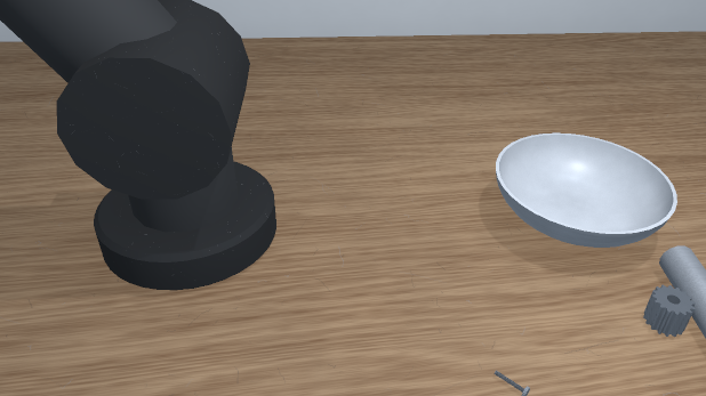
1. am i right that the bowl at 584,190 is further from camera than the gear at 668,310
yes
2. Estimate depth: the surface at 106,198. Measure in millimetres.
~469 mm
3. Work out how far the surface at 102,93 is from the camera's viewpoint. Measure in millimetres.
~351 mm
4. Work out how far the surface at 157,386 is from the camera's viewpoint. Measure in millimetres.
~372 mm
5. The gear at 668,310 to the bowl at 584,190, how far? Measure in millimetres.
~171 mm
